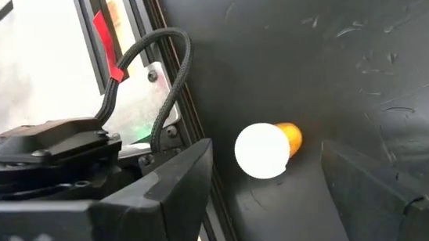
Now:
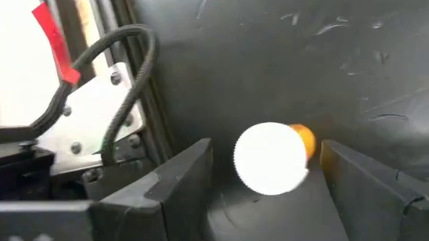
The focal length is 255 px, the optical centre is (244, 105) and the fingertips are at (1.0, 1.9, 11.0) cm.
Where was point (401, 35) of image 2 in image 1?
[409, 38]
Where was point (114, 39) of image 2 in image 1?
[151, 41]
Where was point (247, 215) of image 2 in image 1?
[271, 196]
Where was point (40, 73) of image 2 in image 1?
[78, 69]
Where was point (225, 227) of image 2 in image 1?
[251, 206]
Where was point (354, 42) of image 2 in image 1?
[367, 44]
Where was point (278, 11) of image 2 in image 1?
[298, 16]
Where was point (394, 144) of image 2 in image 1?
[402, 133]
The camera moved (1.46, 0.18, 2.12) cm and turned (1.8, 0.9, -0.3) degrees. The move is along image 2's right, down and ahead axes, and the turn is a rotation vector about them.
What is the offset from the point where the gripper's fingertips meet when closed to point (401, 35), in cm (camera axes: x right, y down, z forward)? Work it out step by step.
Same point in image 1: (409, 38)
Lens distortion: small
Without the rotation = (409, 38) rotated by (-1.8, -0.9, 0.3) degrees = (402, 48)
Disparity in y = 48 - 35 = 13 px
Pixels from centre = 48 - 105 = -57 px
Depth = (focal length * move down - pixels from centre * move ahead) / disparity = (255 * 0.18 - (-57) * 2.12) / 13 = (45.9 - (-120.84)) / 13 = 166.74 / 13 = 12.8 cm
Right of the camera = (x - centre x) * depth / focal length = (401 - 244) * 12.8 / 255 = 7.9 cm
Down from the camera = (y - centre y) * depth / focal length = (35 - 105) * 12.8 / 255 = -3.5 cm
From the fingertips = (right, down, depth) - fingertips = (7.9, -3.5, 12.8) - (1.0, 1.9, 11.0) = (6.9, -5.4, 1.8) cm
Is that point where the fingertips would close? no
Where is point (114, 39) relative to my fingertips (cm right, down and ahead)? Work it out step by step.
Same point in image 1: (151, 41)
Lens distortion: small
Without the rotation = (151, 41) rotated by (-1.8, -0.9, 0.3) degrees = (147, 49)
Disparity in x = 147 - 114 = 33 px
Pixels from centre = 147 - 244 = -97 px
Depth = (focal length * move right - pixels from centre * move ahead) / disparity = (255 * 1.46 - (-97) * 2.12) / 33 = (372.3 - (-205.64)) / 33 = 577.94 / 33 = 17.5 cm
Right of the camera = (x - centre x) * depth / focal length = (114 - 244) * 17.5 / 255 = -8.9 cm
Down from the camera = (y - centre y) * depth / focal length = (39 - 105) * 17.5 / 255 = -4.5 cm
From the fingertips = (right, down, depth) - fingertips = (-8.9, -4.5, 17.5) - (1.0, 1.9, 11.0) = (-9.9, -6.4, 6.5) cm
Is that point where the fingertips would close? no
